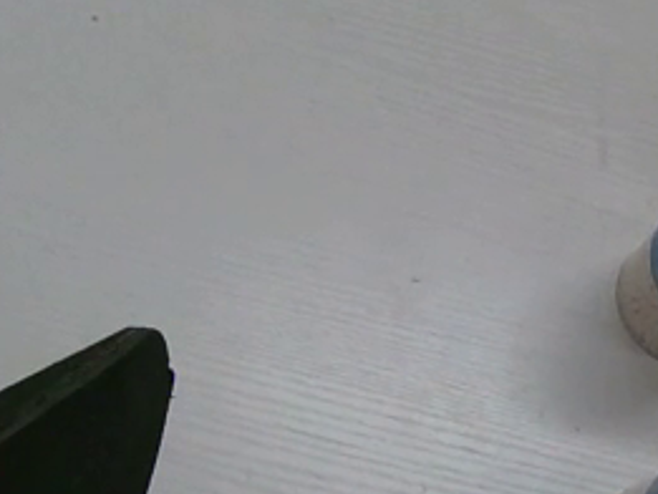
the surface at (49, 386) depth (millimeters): 122
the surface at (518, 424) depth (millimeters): 390
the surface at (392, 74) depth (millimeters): 450
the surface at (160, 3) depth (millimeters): 455
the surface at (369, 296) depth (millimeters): 407
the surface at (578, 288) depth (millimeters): 416
